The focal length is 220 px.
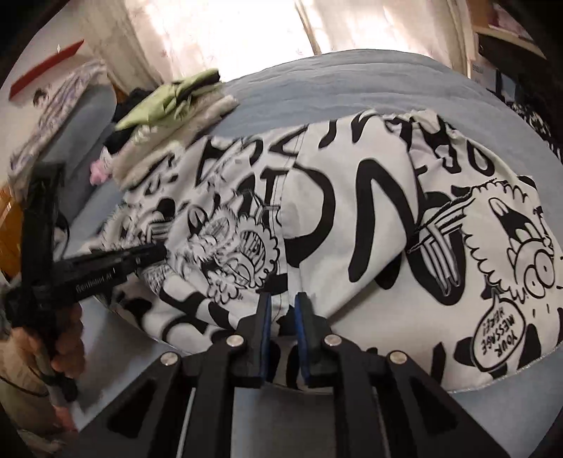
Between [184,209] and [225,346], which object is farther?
[184,209]

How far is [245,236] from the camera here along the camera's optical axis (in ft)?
0.588

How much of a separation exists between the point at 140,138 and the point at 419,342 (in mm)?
516

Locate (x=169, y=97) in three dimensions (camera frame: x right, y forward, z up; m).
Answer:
(-0.236, 0.334, 0.301)

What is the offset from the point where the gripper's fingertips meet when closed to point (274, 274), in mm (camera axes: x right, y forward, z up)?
(-6, 25, 12)

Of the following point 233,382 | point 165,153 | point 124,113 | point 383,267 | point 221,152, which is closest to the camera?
point 233,382

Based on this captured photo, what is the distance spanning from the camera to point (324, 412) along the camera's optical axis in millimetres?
104

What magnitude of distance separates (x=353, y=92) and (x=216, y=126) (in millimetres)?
330

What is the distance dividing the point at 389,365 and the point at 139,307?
0.199 metres

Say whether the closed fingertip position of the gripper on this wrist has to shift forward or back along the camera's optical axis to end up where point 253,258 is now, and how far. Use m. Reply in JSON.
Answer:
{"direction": "forward", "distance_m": 0.038}

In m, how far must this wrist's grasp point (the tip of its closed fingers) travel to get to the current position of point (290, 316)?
0.013

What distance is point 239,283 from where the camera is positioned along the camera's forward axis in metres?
0.164

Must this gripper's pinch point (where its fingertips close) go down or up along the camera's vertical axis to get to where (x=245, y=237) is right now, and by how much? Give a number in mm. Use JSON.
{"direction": "up", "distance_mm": 39}

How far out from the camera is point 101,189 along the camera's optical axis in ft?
2.088

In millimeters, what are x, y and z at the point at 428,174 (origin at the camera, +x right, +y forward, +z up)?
(132, 153, 59)

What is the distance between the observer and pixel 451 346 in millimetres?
93

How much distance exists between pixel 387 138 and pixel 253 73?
1.080 meters

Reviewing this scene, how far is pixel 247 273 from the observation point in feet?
0.542

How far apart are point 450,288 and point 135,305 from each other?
0.842 ft

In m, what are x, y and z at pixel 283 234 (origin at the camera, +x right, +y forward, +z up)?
(0.002, 0.159, 0.004)

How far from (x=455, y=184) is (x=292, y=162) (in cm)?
15.2

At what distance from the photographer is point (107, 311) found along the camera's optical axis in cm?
22.3

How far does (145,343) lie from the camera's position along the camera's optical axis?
0.559 feet

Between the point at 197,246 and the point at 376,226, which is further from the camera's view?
the point at 197,246

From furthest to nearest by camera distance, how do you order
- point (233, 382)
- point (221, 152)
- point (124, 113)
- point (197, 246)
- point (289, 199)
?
point (124, 113) → point (221, 152) → point (197, 246) → point (289, 199) → point (233, 382)

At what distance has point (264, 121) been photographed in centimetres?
36.4

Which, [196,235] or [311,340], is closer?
[311,340]
